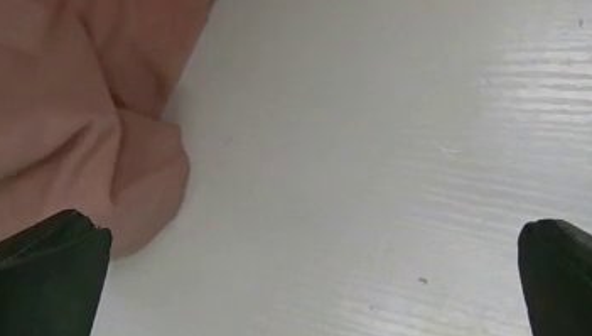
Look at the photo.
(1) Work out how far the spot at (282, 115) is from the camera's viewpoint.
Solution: 14.1 inches
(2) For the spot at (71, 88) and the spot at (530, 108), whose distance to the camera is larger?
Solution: the spot at (71, 88)
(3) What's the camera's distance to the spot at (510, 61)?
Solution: 11.7 inches
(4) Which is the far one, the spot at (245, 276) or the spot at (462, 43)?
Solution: the spot at (245, 276)
